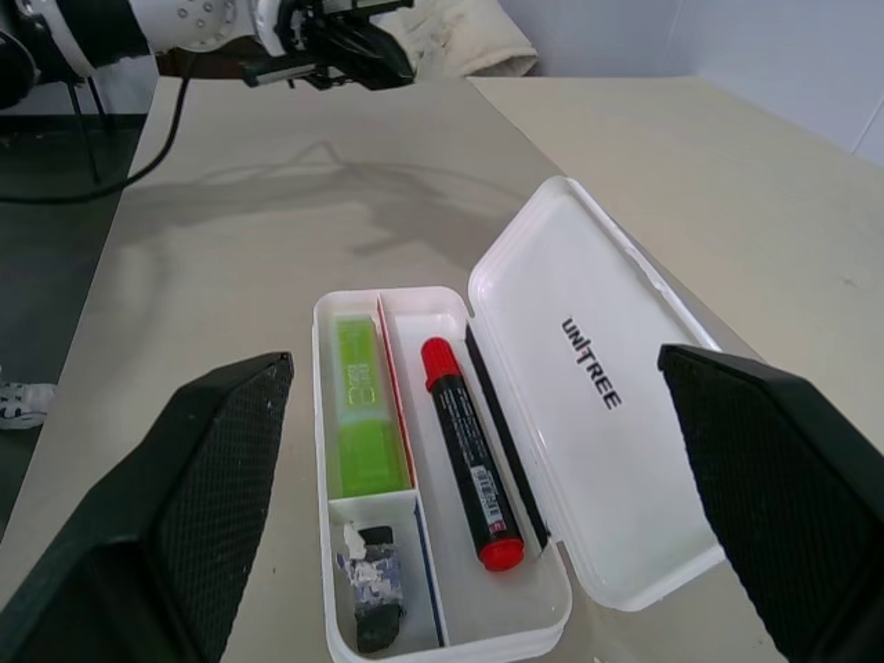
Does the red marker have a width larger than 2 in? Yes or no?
No
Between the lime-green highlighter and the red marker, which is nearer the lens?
The red marker
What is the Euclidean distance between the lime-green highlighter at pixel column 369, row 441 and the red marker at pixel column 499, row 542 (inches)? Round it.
3 in
